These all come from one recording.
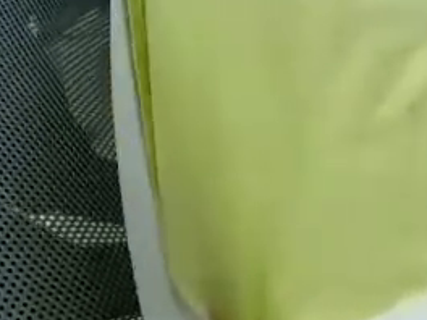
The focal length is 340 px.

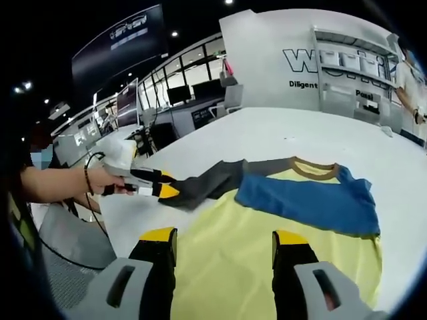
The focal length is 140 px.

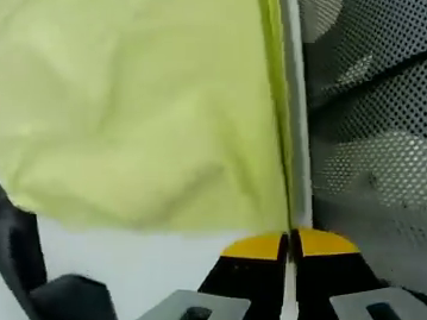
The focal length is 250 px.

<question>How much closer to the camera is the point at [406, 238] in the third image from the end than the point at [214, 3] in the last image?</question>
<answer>3.9 centimetres.</answer>
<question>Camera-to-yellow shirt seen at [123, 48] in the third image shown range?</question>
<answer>16.3 centimetres.</answer>
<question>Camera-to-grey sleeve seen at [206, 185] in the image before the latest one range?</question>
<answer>32.7 centimetres.</answer>
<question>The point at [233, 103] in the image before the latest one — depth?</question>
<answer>209.3 centimetres.</answer>
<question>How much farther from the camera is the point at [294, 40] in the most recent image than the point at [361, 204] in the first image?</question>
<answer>2.7 centimetres.</answer>
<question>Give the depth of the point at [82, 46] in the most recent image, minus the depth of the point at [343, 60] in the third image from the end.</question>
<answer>2.5 centimetres.</answer>
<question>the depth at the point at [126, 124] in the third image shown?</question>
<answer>16.6 centimetres.</answer>
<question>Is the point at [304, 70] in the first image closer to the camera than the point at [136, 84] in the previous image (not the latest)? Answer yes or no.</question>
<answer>Yes.</answer>
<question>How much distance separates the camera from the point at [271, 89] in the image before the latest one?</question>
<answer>224.3 centimetres.</answer>
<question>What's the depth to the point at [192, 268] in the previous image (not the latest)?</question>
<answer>16.6 centimetres.</answer>
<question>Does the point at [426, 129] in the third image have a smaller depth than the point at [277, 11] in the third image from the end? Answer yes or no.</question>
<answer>Yes.</answer>
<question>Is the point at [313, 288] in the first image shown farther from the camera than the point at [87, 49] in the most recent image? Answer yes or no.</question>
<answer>No.</answer>
